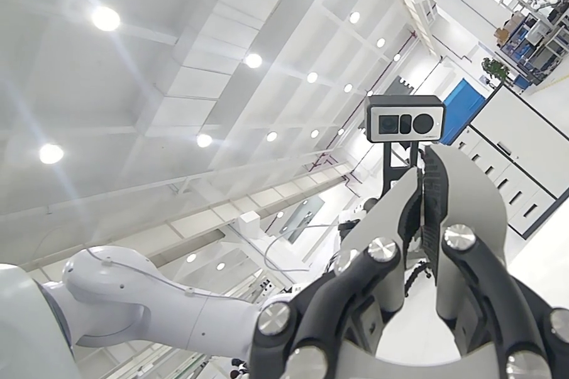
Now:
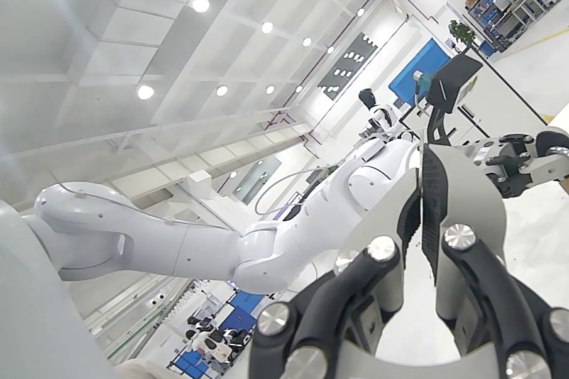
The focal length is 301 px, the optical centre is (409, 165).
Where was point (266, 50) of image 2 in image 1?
[311, 98]
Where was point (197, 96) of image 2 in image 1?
[248, 142]
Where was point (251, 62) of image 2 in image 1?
[296, 109]
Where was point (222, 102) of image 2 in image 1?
[271, 147]
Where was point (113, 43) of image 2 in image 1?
[176, 99]
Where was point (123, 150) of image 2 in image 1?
[182, 193]
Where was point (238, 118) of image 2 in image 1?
[285, 161]
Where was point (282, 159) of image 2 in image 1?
[325, 198]
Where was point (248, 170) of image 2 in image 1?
[294, 209]
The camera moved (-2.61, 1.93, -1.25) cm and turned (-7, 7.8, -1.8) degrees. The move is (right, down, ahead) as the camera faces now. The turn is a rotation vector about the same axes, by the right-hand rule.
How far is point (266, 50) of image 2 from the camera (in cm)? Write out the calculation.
Match in image 1: (311, 98)
Lens distortion: too large to triangulate
Depth ≈ 500.9 cm
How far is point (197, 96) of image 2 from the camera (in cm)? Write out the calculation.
Match in image 1: (248, 142)
Lens distortion: too large to triangulate
Depth ≈ 434.4 cm
